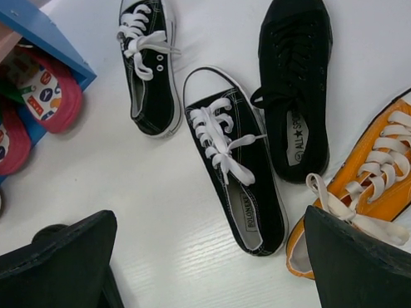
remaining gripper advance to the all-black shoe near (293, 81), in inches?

8.1 in

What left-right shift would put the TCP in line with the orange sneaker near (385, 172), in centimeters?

15.8 cm right

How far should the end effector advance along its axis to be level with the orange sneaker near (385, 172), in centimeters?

11.3 cm

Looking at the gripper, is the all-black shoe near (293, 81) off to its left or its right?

Right

